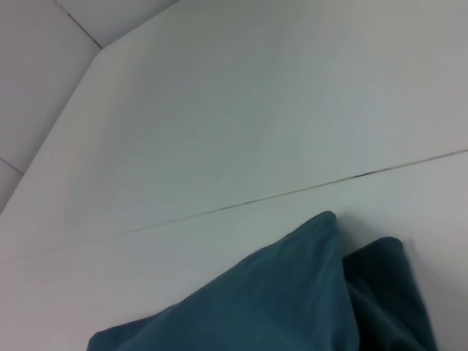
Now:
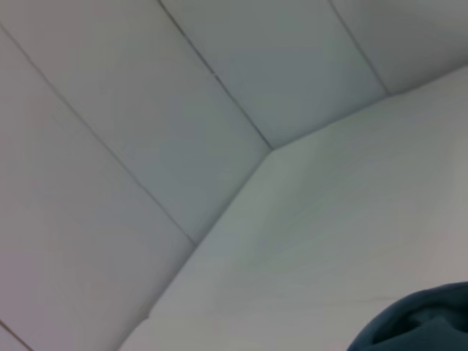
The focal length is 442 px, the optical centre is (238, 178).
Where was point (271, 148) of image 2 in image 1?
[100, 46]
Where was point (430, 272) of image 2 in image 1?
[272, 174]
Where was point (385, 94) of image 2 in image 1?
out of view
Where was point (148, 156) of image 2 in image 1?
out of view
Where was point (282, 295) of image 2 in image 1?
[120, 221]
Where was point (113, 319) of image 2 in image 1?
out of view
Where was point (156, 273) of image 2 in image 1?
out of view
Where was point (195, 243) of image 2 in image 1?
[19, 171]
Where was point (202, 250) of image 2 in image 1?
[28, 179]
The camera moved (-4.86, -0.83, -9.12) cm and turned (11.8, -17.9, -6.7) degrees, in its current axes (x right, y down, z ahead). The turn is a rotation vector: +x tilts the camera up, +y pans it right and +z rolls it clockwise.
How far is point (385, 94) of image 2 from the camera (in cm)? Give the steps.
Match in image 1: out of view, so can't triangulate
Depth ~ 101.1 cm
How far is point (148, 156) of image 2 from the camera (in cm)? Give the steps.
Match in image 1: out of view, so can't triangulate
Depth ~ 104.1 cm
